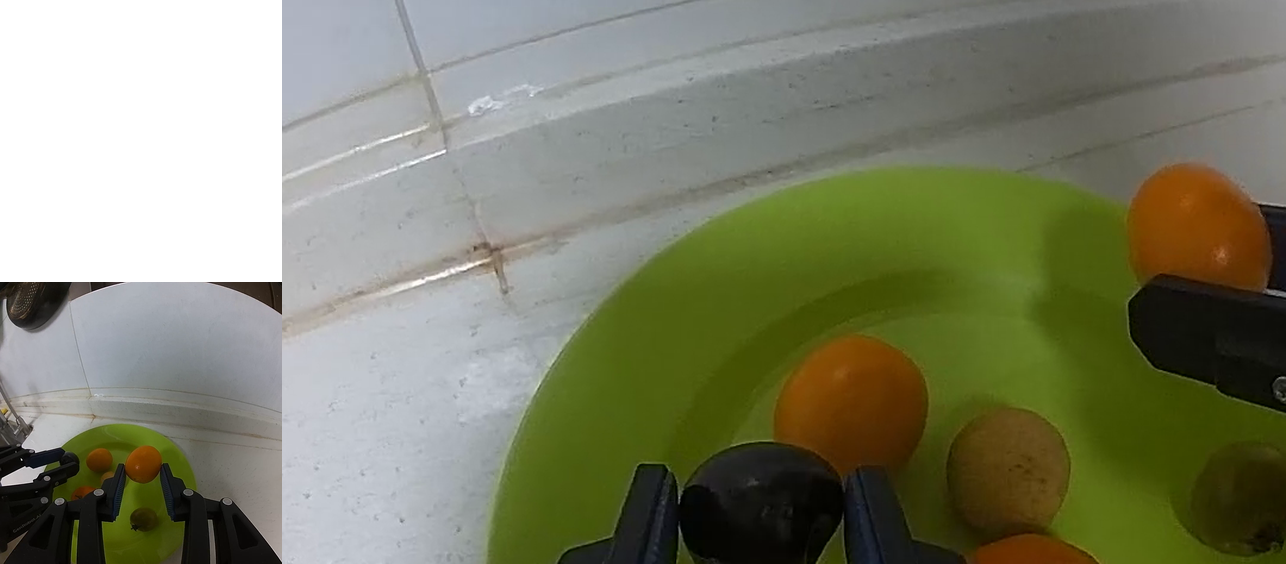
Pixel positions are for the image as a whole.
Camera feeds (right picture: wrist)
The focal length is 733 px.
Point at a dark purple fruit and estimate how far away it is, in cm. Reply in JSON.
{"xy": [761, 535], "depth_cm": 11.3}
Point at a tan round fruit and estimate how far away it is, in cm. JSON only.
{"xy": [1008, 472], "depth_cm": 14.2}
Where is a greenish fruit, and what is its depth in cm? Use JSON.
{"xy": [1247, 496], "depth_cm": 13.1}
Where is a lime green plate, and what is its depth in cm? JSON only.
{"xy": [628, 351], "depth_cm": 17.6}
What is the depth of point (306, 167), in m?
0.189
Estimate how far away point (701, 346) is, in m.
0.180
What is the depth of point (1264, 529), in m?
0.128
